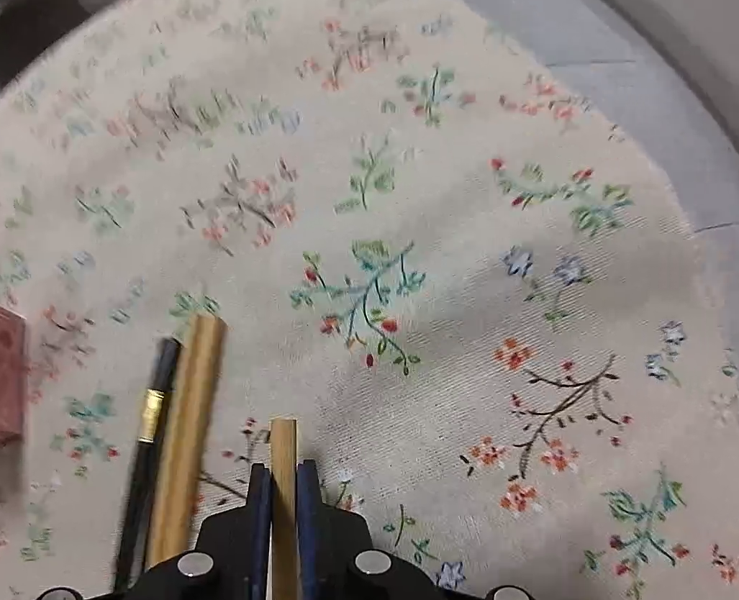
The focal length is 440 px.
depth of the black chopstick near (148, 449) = 14.5 centimetres
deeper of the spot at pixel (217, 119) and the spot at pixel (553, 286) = The spot at pixel (217, 119)
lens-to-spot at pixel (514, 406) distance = 13.4 centimetres
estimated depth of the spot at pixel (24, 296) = 19.6 centimetres
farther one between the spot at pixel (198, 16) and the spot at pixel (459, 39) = The spot at pixel (198, 16)
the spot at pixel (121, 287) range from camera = 18.1 centimetres
